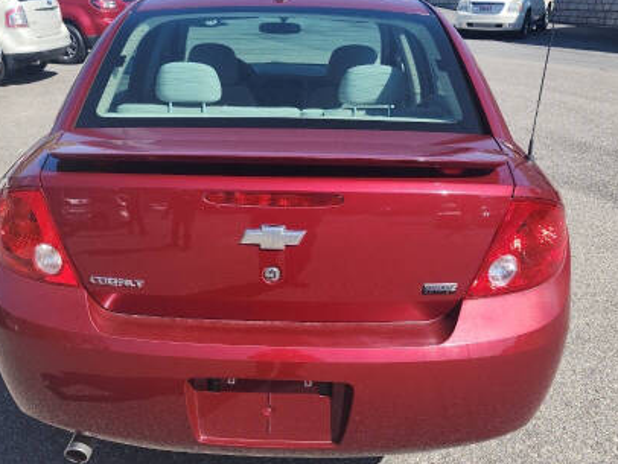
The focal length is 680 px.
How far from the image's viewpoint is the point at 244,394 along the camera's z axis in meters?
1.95

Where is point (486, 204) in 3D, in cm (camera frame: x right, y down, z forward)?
(49, -8, 193)

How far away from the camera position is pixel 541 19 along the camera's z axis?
22365 mm

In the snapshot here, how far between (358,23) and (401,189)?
53.3 inches

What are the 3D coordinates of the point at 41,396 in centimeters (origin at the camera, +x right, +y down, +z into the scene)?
(-81, 50, 201)

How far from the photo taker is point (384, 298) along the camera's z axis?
77.4 inches

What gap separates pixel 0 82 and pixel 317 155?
1093cm

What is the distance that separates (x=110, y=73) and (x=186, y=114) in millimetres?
462

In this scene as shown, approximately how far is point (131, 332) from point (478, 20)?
2022 cm

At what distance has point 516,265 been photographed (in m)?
2.03

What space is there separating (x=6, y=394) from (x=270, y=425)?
1493mm

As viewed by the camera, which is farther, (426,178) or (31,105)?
(31,105)

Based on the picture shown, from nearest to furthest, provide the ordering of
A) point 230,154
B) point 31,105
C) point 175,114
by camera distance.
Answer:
point 230,154
point 175,114
point 31,105

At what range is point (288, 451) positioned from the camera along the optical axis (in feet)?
6.58

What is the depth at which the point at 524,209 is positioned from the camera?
200 cm

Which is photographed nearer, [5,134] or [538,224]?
[538,224]

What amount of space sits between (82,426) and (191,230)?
725mm

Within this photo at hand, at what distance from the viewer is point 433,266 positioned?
1950 millimetres

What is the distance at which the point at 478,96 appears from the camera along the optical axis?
2.53m

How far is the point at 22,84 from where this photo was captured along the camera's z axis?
11265 millimetres

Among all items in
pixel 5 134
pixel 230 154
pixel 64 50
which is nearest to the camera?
pixel 230 154

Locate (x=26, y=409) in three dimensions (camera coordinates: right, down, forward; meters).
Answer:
(-0.89, 0.56, 2.08)
